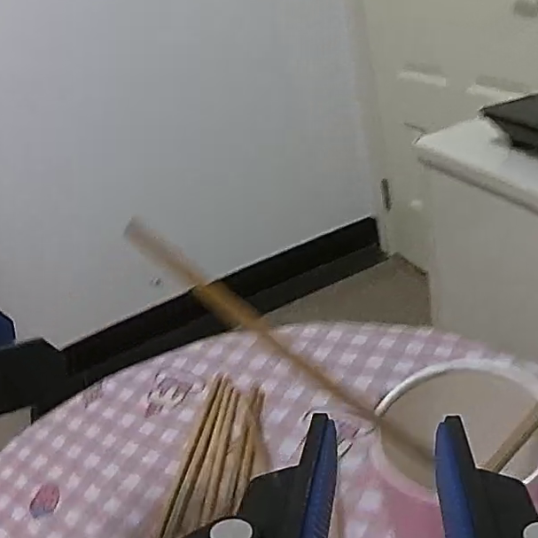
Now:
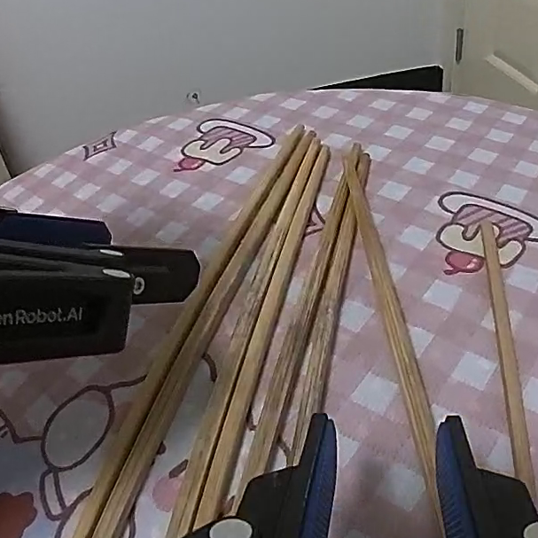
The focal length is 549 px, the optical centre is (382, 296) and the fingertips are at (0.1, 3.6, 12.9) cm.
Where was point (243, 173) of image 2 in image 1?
[187, 413]
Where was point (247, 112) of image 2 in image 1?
[186, 361]
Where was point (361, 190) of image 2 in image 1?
[256, 421]
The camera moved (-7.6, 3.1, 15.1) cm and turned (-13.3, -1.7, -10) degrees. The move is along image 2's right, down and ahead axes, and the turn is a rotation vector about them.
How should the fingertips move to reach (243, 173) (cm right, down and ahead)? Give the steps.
In image 1: (187, 413)
Lens distortion: too large to triangulate
Estimated depth ≈ 25.9 cm
Right of the camera ≈ -6.8 cm
Down from the camera ≈ -6.0 cm
From the fingertips = (right, down, depth) - fingertips = (-6.8, -6.0, 25.9) - (0.1, 3.6, 12.9) = (-6.9, -9.6, 13.0) cm
Is that point where the fingertips would close? no
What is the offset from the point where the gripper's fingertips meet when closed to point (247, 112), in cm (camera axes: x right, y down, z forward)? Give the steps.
In image 1: (186, 361)
Lens distortion: too large to triangulate
Estimated depth ≈ 30.3 cm
Right of the camera ≈ -7.9 cm
Down from the camera ≈ -10.8 cm
From the fingertips = (right, down, depth) - fingertips = (-7.9, -10.8, 30.3) - (0.1, 3.6, 12.9) = (-8.0, -14.4, 17.4) cm
Is that point where the fingertips would close? no
